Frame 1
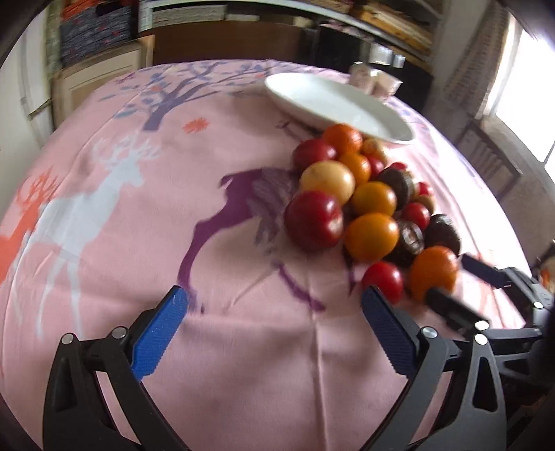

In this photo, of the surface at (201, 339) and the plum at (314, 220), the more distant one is the plum at (314, 220).
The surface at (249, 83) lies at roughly 352 mm from the camera.
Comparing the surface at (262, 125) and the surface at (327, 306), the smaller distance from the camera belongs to the surface at (327, 306).
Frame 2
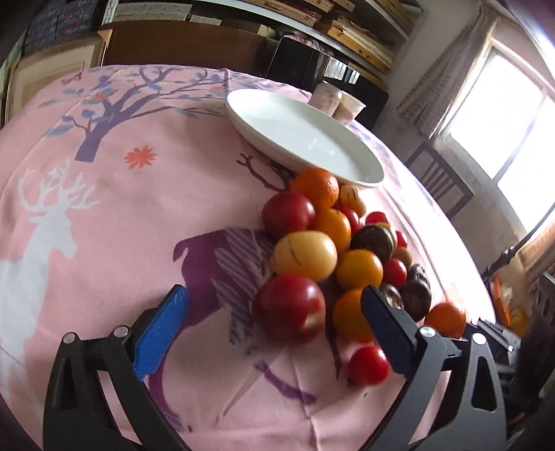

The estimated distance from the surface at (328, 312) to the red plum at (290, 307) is 57 mm.
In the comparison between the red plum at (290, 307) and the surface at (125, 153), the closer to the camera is the red plum at (290, 307).
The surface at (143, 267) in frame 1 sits 122 mm from the camera.
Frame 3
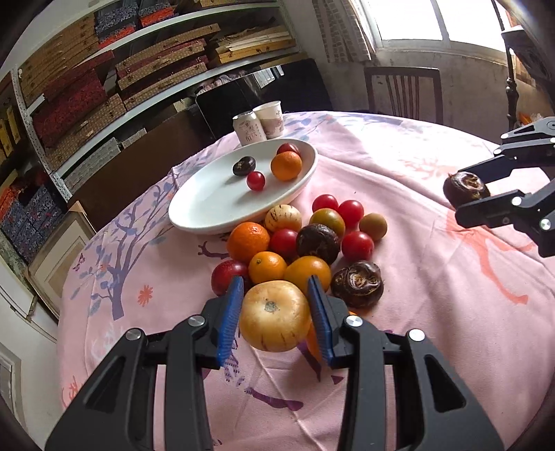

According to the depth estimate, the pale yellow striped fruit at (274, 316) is 104 mm from the camera.
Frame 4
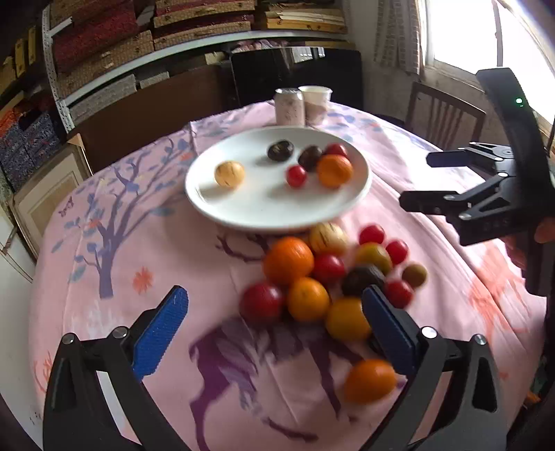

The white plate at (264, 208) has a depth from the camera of 262 mm.
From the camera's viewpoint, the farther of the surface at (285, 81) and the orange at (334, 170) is the surface at (285, 81).
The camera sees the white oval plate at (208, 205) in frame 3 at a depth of 346 mm.
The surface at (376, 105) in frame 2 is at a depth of 1272 mm.
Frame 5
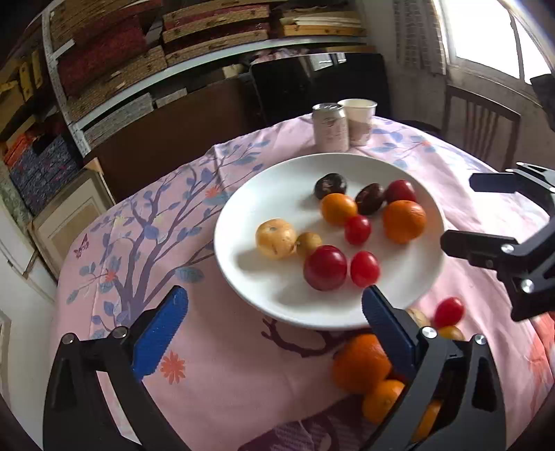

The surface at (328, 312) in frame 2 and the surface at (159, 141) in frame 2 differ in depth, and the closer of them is the surface at (328, 312) in frame 2.
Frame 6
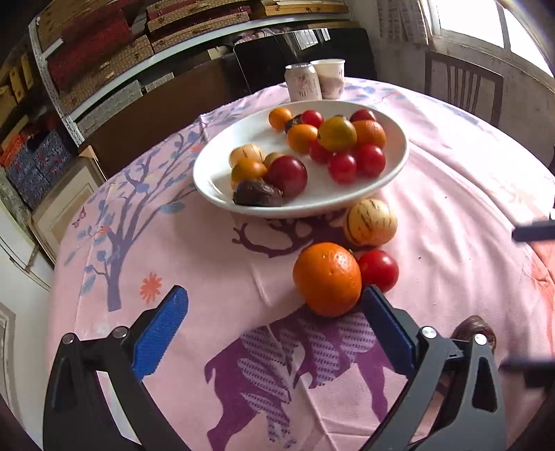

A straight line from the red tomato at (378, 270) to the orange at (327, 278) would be 39 mm long.
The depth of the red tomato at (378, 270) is 122 mm.
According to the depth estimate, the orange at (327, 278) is 112 mm from the camera.
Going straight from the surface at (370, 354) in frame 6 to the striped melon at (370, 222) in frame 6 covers 88 mm.
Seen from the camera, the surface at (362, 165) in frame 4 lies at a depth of 274 mm.
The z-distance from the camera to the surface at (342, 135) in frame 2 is 364 mm.
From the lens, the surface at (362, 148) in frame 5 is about 365 mm away.
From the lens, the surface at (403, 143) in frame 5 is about 342 mm away.
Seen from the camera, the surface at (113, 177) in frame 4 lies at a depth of 385 mm.
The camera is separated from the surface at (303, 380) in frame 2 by 106 mm.
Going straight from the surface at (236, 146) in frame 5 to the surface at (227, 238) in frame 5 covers 326 mm.
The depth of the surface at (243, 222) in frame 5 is 257 mm.
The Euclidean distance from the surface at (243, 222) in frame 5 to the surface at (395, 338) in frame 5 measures 214 mm.
